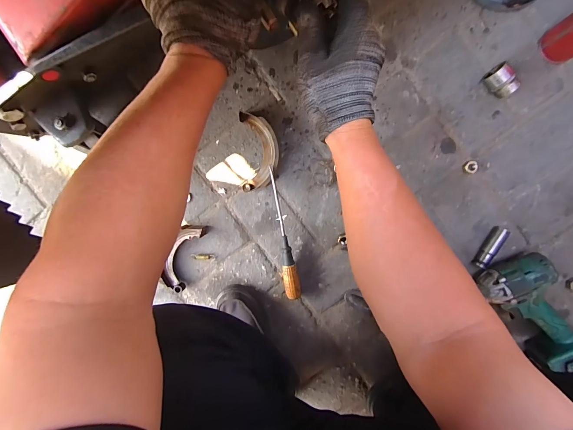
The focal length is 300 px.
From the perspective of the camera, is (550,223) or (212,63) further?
(550,223)

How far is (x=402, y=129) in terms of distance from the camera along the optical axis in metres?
0.53

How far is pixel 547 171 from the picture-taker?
0.52 m

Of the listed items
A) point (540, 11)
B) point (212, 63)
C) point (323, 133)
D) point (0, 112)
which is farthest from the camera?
point (540, 11)

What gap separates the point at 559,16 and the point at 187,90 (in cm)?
61.3

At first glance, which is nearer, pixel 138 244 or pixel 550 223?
pixel 138 244

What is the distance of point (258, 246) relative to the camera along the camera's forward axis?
0.59 m

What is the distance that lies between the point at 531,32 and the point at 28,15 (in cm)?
76.5

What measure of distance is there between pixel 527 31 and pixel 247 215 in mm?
570

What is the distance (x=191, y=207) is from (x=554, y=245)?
672 mm

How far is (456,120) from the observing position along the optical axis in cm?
52.0

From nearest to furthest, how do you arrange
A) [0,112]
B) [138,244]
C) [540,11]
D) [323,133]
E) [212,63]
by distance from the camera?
[138,244] → [212,63] → [323,133] → [0,112] → [540,11]

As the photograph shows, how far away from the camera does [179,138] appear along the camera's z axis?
9.14 inches

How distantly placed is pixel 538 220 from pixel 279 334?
1.706 ft

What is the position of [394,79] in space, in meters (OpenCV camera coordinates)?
(0.188, -0.235, 0.522)

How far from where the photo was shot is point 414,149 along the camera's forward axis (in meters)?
0.53

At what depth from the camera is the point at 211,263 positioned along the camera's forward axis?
600mm

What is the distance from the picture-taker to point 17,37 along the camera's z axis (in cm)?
42.0

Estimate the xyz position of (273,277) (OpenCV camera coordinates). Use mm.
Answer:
(-26, 122, 591)

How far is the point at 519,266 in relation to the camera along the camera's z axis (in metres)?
0.50

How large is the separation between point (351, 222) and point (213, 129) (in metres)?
0.37

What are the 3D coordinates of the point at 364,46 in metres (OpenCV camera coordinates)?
(0.065, -0.141, 0.252)

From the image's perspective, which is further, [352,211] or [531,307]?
[531,307]
